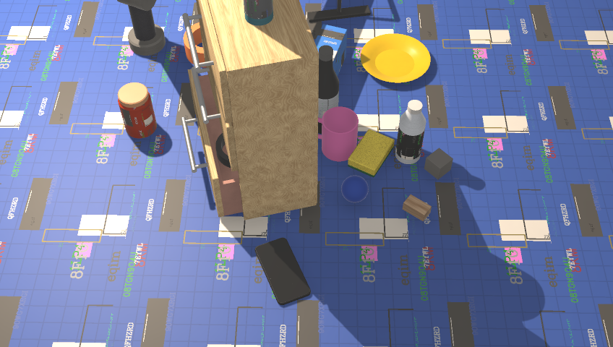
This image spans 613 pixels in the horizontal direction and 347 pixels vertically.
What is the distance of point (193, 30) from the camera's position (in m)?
1.96

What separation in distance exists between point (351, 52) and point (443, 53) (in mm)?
226

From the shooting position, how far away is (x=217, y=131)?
5.914 feet

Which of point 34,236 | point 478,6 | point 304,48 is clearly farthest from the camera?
point 478,6

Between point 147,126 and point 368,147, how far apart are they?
49.2cm

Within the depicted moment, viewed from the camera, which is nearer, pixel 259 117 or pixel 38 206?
pixel 259 117

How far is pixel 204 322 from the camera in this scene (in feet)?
5.01

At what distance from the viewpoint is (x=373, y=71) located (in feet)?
6.28

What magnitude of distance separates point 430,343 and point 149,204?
649mm

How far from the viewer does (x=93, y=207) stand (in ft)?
5.55

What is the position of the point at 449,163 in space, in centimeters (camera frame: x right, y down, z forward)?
(30.9, -2.1, 172.1)

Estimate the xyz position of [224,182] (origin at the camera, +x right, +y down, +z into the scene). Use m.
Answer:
(-0.163, 0.018, 1.585)

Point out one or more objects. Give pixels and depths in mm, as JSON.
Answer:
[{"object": "mug", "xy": [338, 142], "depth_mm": 1711}, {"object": "phone", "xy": [283, 271], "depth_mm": 1584}]

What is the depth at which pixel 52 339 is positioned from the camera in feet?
4.94

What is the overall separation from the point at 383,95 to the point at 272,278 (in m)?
0.56

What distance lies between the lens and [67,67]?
1946 mm

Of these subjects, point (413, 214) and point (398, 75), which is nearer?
point (413, 214)

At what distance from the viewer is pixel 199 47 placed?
1.92 m
